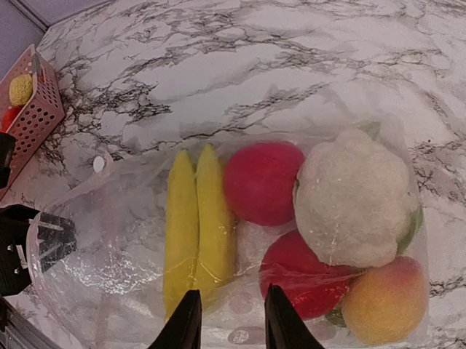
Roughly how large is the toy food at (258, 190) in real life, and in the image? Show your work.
Actual size ≈ 6.9 cm
Edge pixels: (253, 222), (268, 142)
Size in pixels = √((268 − 253)² + (222 − 142)²) = 81 px
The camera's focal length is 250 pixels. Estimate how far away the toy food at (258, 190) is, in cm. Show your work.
Depth = focal length × actual size ÷ size in pixels = 250 × 6.9 ÷ 81 = 21.3 cm
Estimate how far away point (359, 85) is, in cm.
26.3
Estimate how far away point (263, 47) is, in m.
0.309
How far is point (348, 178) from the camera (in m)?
0.163
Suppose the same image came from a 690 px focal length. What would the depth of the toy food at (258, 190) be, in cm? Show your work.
Depth = focal length × actual size ÷ size in pixels = 690 × 6.9 ÷ 81 = 58.8 cm
